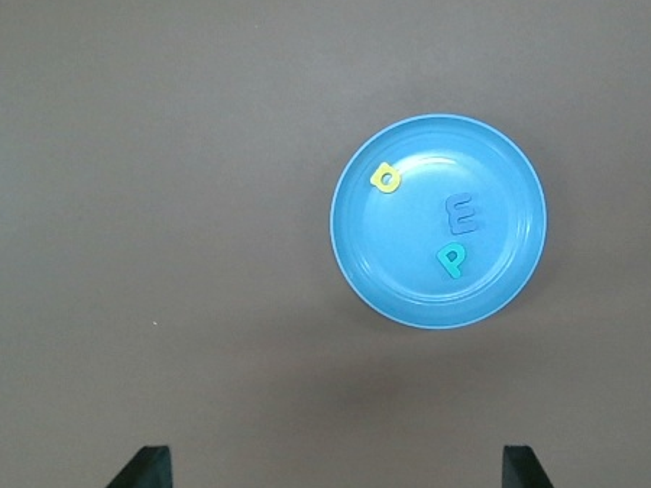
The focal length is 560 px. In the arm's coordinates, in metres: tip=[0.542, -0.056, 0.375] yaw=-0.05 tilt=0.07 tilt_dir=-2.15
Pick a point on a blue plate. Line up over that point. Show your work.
Blue plate: at (439, 210)
Where the gripper would land: (378, 251)
Offset right in the picture ~ 0.058 m
Offset up in the picture ~ 0.038 m
Picture right, in the arm's axes = (cos(yaw), sin(yaw)) = (cos(-0.05), sin(-0.05)) = (0.999, -0.050)
Picture up, in the arm's axes = (-sin(yaw), cos(yaw)) = (0.050, 0.999)
Move = offset right * picture right + offset up * picture up = 0.058 * (0.999, -0.050) + 0.038 * (0.050, 0.999) = (0.060, 0.035) m
New position = tip + move = (0.542, -0.056) + (0.060, 0.035) = (0.602, -0.021) m
Length of the move = sqrt(0.060**2 + 0.035**2) = 0.069 m
Lined up to begin with (within 0.02 m)? 0.069 >= 0.02, so no
